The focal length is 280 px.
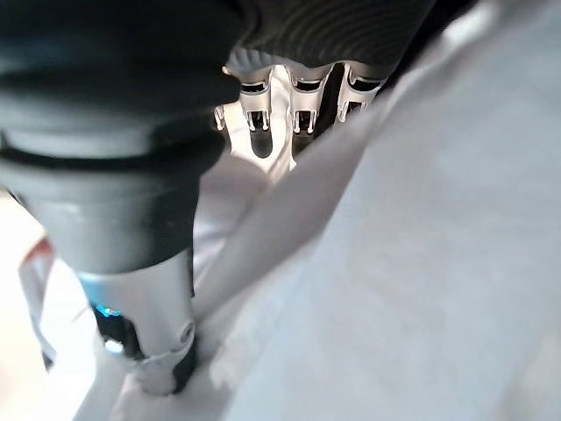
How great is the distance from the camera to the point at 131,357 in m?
0.07

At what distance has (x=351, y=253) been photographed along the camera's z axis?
95 millimetres

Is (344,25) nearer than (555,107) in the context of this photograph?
Yes

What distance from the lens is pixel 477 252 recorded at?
87 mm

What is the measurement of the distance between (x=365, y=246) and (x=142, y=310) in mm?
71

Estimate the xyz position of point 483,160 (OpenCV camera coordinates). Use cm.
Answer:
(7.6, -2.2, 9.8)

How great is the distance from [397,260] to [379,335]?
0.02 meters

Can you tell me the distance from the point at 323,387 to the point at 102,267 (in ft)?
0.22

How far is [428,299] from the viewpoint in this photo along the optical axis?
0.276 feet

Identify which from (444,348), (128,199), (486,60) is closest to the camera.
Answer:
(128,199)

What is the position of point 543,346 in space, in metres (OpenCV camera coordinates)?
(0.075, 0.034, 0.074)

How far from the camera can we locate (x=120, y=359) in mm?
73

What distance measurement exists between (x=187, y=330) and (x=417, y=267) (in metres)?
0.07

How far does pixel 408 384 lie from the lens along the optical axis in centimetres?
7.6

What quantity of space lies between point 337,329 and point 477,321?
0.04 m

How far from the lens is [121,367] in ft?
0.28

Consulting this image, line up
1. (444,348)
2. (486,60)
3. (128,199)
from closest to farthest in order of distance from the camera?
(128,199) < (444,348) < (486,60)

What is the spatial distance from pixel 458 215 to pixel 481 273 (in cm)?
2.0

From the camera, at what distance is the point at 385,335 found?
8.2 cm

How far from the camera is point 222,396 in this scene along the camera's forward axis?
82 millimetres

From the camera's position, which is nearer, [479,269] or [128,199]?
[128,199]

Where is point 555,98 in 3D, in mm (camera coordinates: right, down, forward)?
(103, -45, 97)

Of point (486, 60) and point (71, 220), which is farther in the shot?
point (486, 60)
